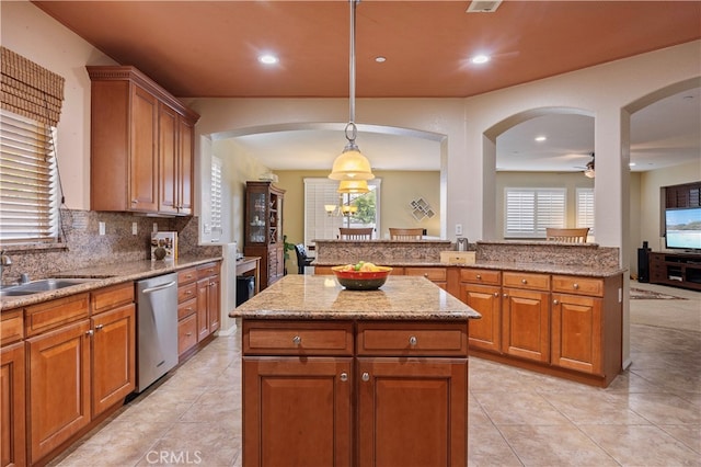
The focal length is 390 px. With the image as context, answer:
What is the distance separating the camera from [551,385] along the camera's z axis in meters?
3.09

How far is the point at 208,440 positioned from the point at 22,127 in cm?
220

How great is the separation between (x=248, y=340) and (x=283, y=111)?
124 inches

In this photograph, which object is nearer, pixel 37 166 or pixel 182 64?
pixel 37 166

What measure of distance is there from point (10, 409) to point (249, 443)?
1081 mm

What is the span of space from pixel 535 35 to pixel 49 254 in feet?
12.0

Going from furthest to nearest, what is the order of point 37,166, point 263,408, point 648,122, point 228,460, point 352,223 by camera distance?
point 352,223
point 648,122
point 37,166
point 228,460
point 263,408

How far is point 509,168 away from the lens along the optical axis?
30.1 ft

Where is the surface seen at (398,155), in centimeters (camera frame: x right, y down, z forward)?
(90, -148, 743)

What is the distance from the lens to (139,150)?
3.11m

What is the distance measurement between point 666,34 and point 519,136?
10.9 feet

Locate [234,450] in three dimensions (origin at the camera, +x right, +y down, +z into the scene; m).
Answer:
(-0.64, 1.21, 2.18)

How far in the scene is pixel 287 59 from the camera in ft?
10.7

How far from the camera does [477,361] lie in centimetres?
365

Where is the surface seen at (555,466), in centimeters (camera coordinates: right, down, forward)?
(106, 120, 203)

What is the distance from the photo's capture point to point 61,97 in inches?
105

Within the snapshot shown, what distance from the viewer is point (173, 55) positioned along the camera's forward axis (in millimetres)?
3160

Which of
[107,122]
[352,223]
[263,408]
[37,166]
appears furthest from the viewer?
[352,223]

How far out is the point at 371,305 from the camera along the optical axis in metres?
1.76

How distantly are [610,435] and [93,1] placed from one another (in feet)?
13.4

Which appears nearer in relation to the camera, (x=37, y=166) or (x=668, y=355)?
(x=37, y=166)

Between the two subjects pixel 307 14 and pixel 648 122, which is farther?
pixel 648 122

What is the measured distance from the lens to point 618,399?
2.82m
